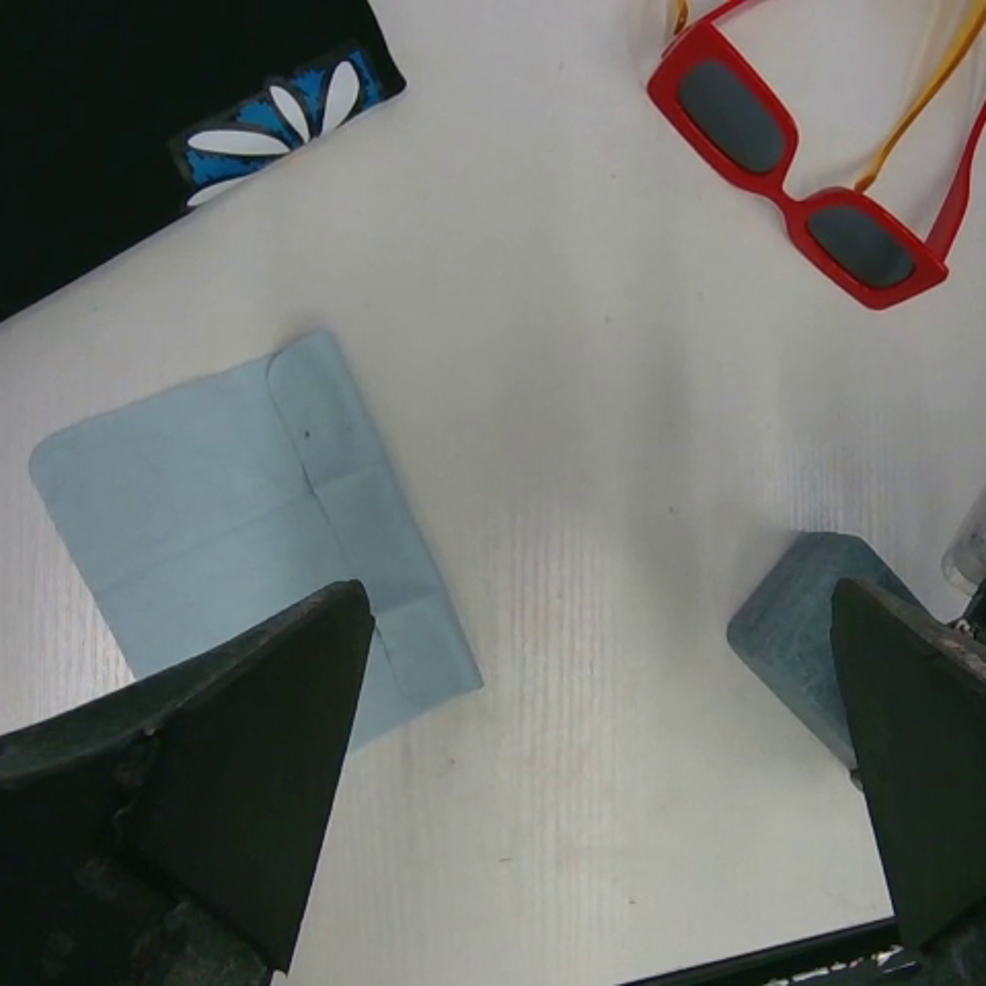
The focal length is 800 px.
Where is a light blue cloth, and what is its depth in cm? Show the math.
Position in the image: (237, 491)
Edges: (114, 631), (405, 501)
Span in pixels = sqrt((405 - 114)^2 + (631 - 501)^2) = 319 px
True span: about 10.1 cm
Depth = focal length * true span / span in pixels = 800 * 10.1 / 319 = 25.3 cm
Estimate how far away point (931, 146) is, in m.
0.377
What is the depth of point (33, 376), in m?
0.249
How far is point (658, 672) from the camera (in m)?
0.326
